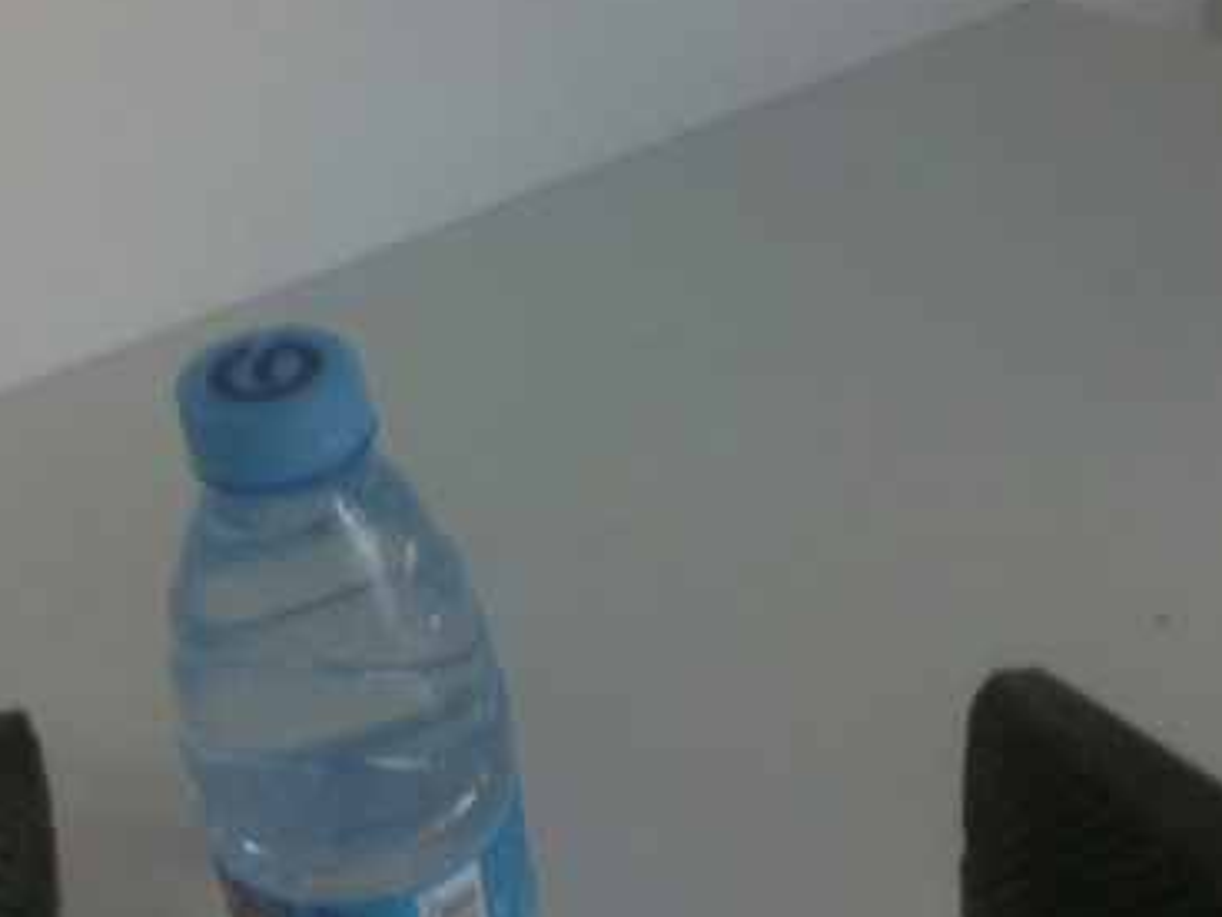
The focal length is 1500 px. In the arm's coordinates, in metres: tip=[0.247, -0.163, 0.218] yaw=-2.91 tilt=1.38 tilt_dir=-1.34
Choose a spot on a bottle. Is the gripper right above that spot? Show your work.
Bottle: at (333, 669)
Going straight down, the gripper lands: below the picture
Gap right in the picture: about -0.032 m
Gap up in the picture: about 0.112 m
Picture right, in the arm's axes = (cos(yaw), sin(yaw)) = (cos(-2.91), sin(-2.91)) = (-0.973, -0.230)
Picture up, in the arm's axes = (-sin(yaw), cos(yaw)) = (0.230, -0.973)
Move = gap right * picture right + gap up * picture up = -0.032 * (-0.973, -0.230) + 0.112 * (0.230, -0.973) = (0.057, -0.102) m
New position = tip + move = (0.247, -0.163) + (0.057, -0.102) = (0.304, -0.265) m
Length of the move = sqrt(0.057^2 + (-0.102)^2) = 0.117 m
Lined up (within 0.02 m)? 0.117 >= 0.02, so no
